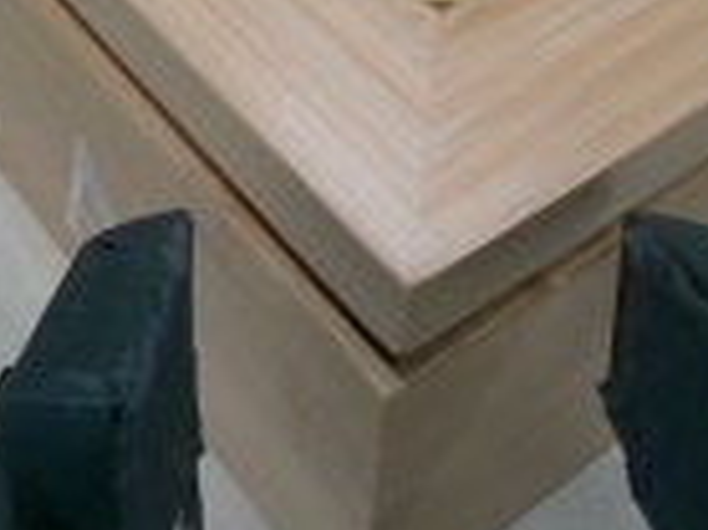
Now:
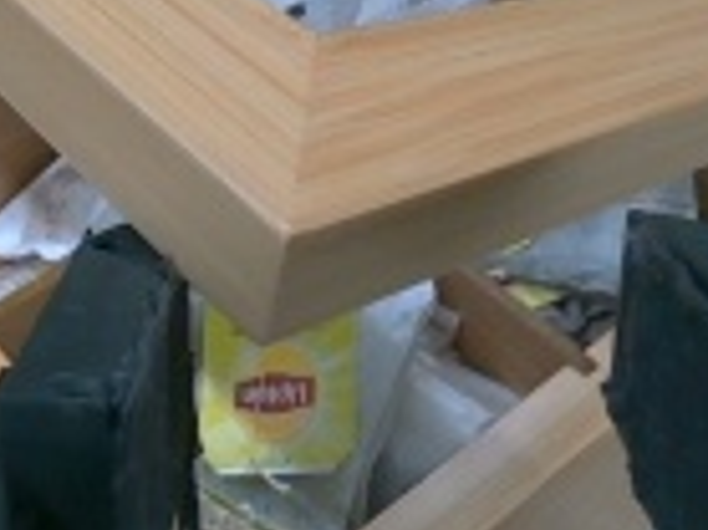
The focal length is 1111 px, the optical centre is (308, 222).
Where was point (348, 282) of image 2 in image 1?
on the gripper
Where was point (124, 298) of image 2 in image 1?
on the gripper
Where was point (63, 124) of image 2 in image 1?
moved
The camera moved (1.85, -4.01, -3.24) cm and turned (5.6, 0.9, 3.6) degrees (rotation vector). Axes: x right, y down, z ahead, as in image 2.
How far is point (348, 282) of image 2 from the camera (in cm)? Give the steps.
In image 1: it moves with the camera, so can't triangulate
Depth ≈ 8.3 cm
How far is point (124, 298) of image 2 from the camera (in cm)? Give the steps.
In image 1: it moves with the camera, so can't triangulate
Depth ≈ 8.1 cm
